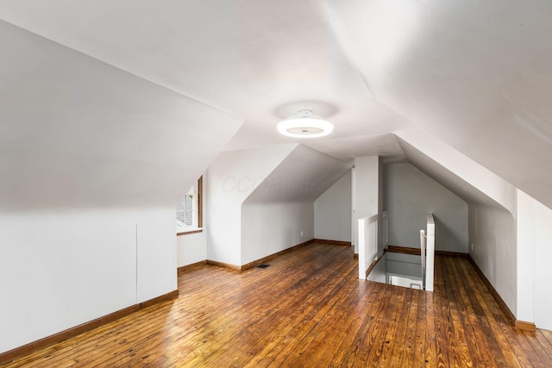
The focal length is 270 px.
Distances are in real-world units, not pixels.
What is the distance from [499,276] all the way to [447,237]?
10.3ft

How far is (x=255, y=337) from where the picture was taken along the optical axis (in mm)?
2615

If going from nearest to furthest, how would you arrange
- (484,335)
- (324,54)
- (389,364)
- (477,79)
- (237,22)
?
(477,79) < (237,22) < (324,54) < (389,364) < (484,335)

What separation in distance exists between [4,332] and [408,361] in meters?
3.37

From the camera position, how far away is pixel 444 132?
2166mm

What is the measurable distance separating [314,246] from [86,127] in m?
5.93

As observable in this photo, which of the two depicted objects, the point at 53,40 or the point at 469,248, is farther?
the point at 469,248

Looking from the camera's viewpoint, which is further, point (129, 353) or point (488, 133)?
point (129, 353)

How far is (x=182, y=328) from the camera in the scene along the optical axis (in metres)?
2.79

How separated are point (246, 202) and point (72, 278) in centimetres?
277

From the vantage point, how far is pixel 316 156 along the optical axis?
518cm

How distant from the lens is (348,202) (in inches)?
287

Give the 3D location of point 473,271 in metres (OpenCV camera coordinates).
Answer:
(3.55, 1.58, 4.85)

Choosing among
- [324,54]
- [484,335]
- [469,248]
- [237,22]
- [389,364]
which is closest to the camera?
[237,22]

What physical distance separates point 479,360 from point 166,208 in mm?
3631

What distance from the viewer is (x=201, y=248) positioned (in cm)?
515

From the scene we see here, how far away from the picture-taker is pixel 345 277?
4.41 m

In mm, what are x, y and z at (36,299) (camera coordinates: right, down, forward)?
(-2163, 1044, 2441)

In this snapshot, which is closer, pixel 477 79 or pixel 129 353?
pixel 477 79

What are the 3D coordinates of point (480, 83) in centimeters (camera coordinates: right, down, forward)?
(84, -42, 111)

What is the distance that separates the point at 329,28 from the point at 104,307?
3375 millimetres

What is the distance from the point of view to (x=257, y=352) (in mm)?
2365

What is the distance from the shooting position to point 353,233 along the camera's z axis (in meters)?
6.87
